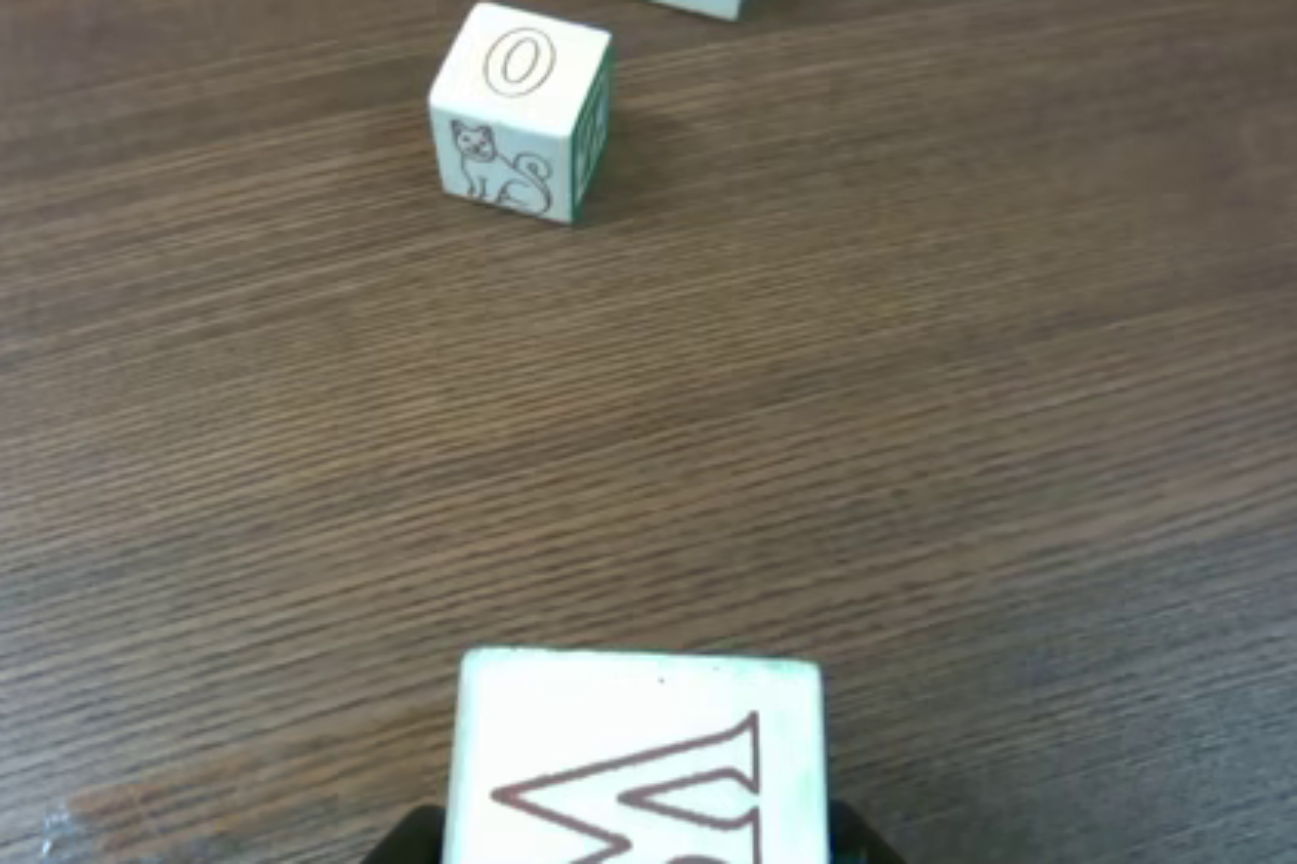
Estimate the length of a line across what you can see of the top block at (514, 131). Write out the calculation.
Physical size ≈ 3.9 cm
Edge pixels: (497, 203), (541, 18)
Size in pixels = sqrt((541 - 497)^2 + (203 - 18)^2) = 190 px
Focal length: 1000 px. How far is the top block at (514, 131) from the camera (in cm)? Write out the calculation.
Depth = focal length * physical size / size in pixels = 1000 * 3.9 / 190 = 20.5 cm
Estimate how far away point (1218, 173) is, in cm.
24.1
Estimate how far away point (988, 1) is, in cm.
26.1
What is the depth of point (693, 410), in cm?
20.8
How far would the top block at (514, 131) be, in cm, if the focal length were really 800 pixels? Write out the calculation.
Depth = focal length * physical size / size in pixels = 800 * 3.9 / 190 = 16.4 cm
